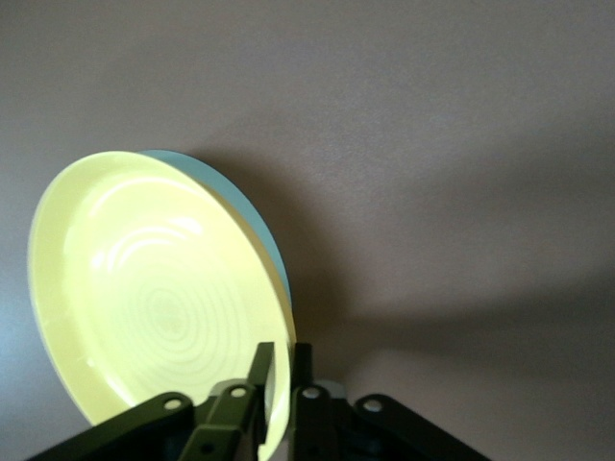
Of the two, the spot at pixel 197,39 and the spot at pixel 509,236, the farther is the spot at pixel 197,39.
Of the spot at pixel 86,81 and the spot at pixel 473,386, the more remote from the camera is the spot at pixel 86,81.
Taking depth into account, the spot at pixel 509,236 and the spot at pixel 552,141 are 0.041 m apart.
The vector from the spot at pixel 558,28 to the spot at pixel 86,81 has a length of 0.259 m.
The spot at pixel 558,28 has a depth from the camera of 0.138 m.
